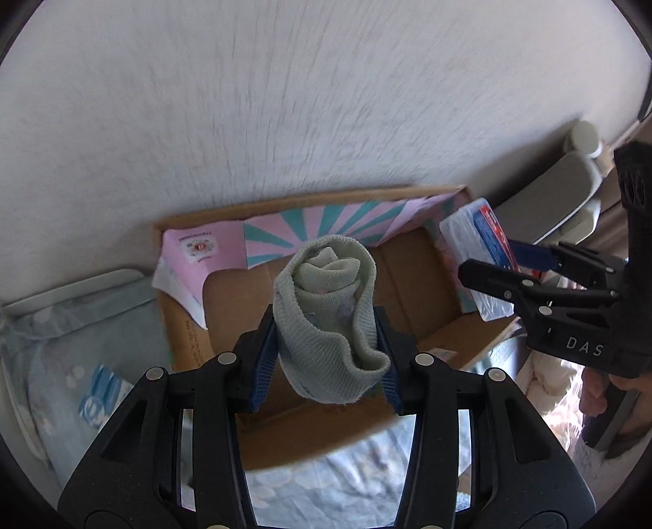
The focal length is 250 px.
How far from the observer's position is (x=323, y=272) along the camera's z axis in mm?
98

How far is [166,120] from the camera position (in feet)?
0.288

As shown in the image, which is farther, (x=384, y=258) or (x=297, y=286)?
(x=384, y=258)

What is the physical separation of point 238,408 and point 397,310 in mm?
269

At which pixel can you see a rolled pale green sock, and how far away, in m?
(330, 313), 0.098 m

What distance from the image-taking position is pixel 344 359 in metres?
0.083

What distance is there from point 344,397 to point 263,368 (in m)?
0.035

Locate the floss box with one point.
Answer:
(477, 252)

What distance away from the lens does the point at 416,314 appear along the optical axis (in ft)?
1.001

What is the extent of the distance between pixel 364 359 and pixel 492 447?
2.17 inches

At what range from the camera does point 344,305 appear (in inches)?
3.87

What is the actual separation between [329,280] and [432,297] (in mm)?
261

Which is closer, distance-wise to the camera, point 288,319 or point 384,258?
point 288,319

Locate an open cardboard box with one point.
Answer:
(408,269)

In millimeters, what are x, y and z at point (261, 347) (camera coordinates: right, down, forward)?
(-23, 29, 82)

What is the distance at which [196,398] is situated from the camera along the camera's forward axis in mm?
54

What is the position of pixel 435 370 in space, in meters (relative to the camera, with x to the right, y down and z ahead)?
(0.034, 0.033, 0.067)

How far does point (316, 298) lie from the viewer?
0.097m

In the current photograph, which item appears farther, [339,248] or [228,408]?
[339,248]

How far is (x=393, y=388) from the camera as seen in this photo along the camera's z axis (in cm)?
7.2
